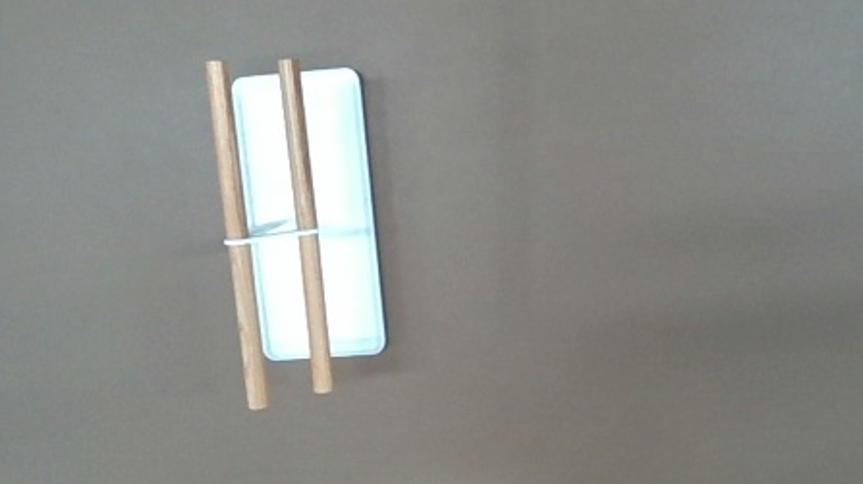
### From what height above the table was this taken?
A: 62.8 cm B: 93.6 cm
A

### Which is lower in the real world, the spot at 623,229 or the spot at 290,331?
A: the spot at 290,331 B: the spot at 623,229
B

